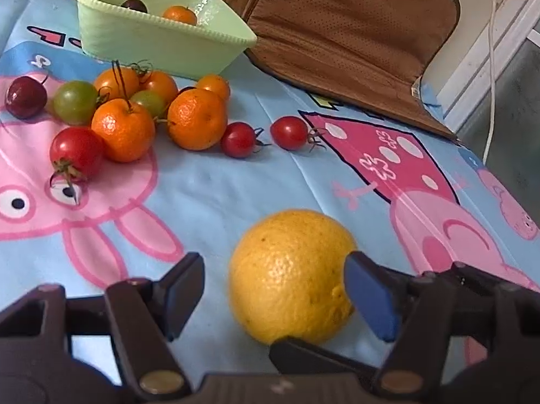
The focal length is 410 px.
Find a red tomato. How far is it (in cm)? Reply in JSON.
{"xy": [291, 133], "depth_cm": 32.5}
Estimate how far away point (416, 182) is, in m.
0.42
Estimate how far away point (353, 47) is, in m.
0.63
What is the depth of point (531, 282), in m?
0.38
